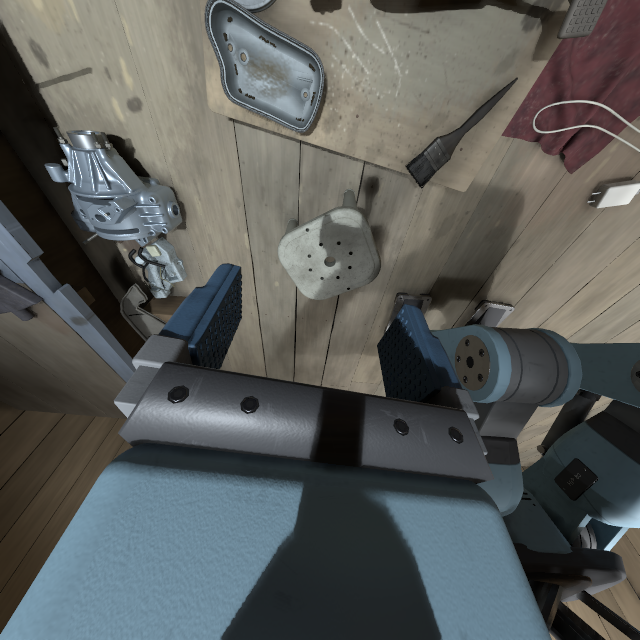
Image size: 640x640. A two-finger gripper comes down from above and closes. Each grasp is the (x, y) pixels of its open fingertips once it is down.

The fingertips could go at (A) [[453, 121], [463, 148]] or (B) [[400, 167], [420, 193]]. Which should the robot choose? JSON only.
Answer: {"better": "A", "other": "slips"}

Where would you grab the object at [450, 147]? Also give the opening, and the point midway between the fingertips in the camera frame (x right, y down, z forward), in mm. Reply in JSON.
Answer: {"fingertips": [[437, 130], [452, 162]], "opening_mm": 71, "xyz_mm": [250, -346, 450]}

